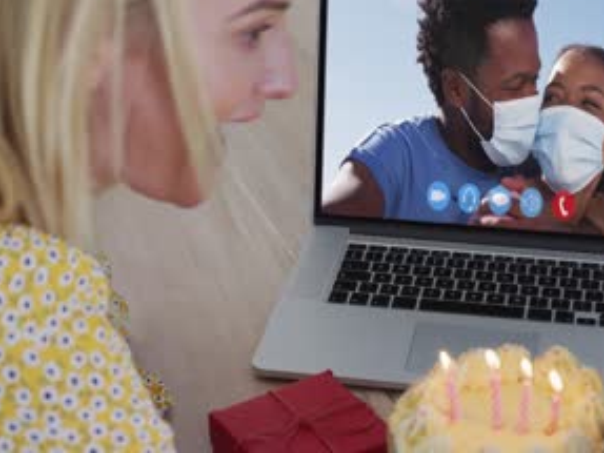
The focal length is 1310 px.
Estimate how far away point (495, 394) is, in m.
0.833
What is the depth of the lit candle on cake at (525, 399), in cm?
82.6
